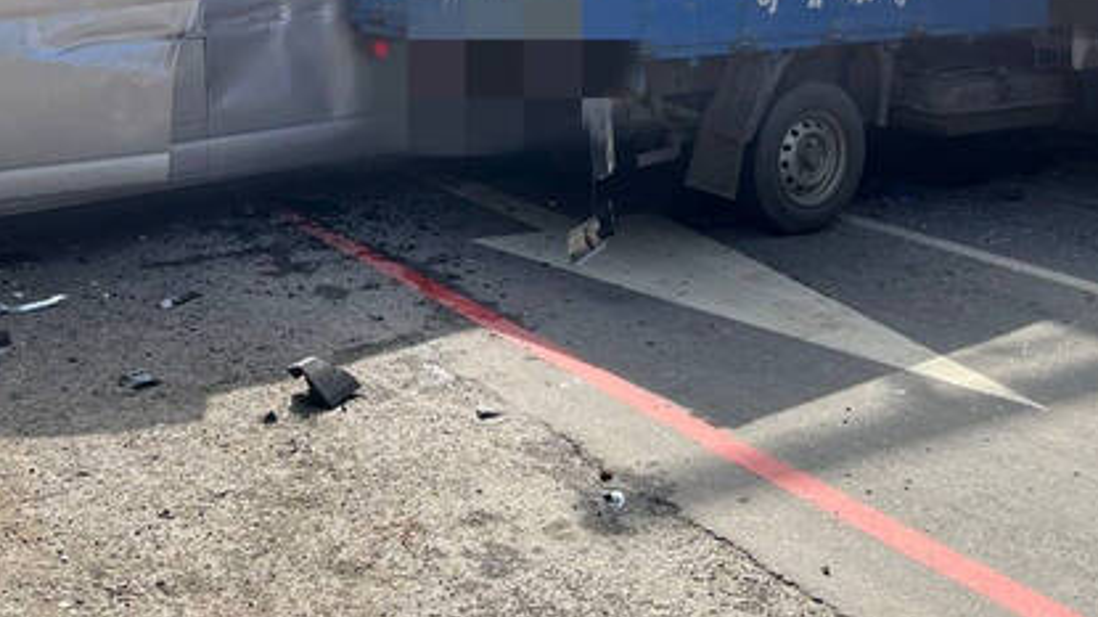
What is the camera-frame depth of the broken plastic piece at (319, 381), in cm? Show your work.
Edge pixels: (292, 396), (359, 396)
Actual span parallel to the image plane ≈ 21.2 cm
Span in the image = 359 − 292 = 67 px
Focal length ≈ 1650 px
Depth = focal length × actual span ÷ span in the image = 1650 × 21.2 ÷ 67 = 522.1 cm
